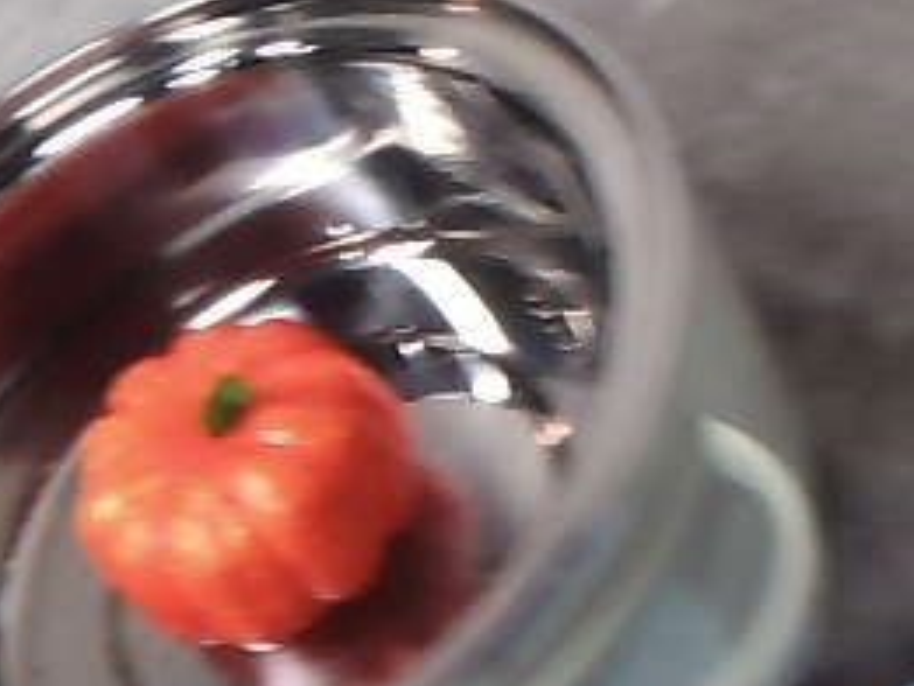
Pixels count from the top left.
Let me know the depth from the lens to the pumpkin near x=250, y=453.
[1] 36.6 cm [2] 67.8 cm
[1]
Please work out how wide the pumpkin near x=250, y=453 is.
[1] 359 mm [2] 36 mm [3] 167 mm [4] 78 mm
[4]
